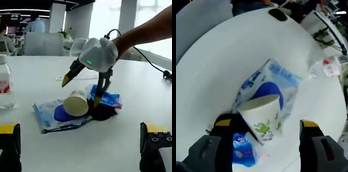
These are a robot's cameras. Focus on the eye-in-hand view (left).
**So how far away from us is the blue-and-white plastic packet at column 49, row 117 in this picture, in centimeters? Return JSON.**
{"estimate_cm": 32.9}

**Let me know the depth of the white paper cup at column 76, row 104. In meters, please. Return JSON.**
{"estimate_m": 0.335}

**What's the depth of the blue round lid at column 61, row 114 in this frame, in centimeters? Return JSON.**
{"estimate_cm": 34.5}

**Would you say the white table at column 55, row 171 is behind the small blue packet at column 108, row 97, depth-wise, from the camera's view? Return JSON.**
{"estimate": false}

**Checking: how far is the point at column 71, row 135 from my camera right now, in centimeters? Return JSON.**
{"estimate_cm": 29.4}

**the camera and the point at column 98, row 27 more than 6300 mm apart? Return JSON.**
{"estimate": false}

